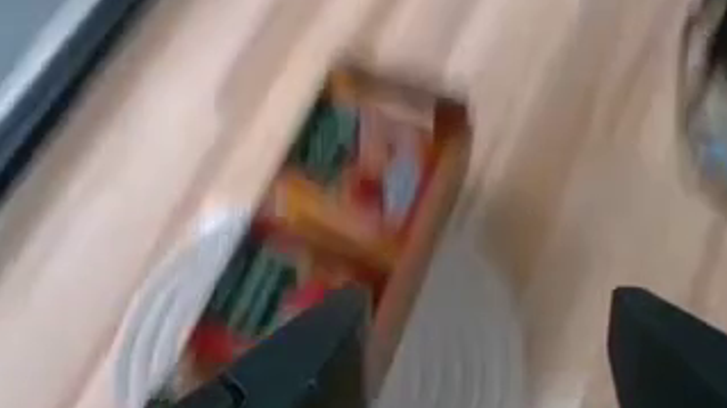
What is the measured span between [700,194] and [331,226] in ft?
0.670

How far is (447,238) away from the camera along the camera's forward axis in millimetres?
379

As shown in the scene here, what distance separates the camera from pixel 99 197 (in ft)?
1.344

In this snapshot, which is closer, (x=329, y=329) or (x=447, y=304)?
(x=329, y=329)

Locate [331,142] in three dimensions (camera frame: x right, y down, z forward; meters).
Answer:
(-0.014, -0.028, 0.340)

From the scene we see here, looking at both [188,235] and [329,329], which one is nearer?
[329,329]

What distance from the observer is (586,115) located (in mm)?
411

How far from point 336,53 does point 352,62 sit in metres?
0.095

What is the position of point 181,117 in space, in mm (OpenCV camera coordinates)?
(-102, -49, 428)

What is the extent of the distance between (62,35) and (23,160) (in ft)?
0.256

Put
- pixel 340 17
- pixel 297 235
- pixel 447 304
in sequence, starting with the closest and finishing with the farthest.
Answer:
1. pixel 297 235
2. pixel 447 304
3. pixel 340 17

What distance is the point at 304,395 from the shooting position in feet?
0.233

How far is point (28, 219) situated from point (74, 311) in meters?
0.060

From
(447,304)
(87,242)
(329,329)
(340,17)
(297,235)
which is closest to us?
(329,329)

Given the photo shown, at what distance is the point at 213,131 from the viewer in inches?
16.65

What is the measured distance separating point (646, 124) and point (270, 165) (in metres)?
0.212

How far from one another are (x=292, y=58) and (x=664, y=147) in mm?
220

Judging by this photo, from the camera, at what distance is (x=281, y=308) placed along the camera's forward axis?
32.3cm

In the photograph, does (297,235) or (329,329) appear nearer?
(329,329)

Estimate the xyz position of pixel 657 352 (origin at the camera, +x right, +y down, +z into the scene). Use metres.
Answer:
(0.036, 0.018, 0.086)

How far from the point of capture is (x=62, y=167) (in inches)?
16.49

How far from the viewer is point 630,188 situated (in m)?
0.390

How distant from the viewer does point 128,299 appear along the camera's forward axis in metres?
0.384
